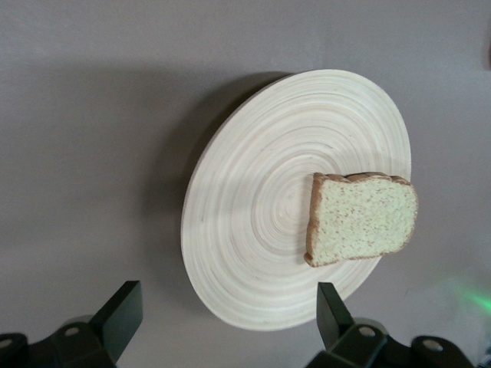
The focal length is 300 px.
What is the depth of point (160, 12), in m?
0.23
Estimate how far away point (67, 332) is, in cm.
10.5
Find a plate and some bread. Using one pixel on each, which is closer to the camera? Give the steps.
Plate: pixel (330, 122), depth ≈ 32.4 cm
Bread: pixel (364, 212), depth ≈ 36.9 cm
Depths: 32.4 < 36.9
Closer: plate
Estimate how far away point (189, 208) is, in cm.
25.6
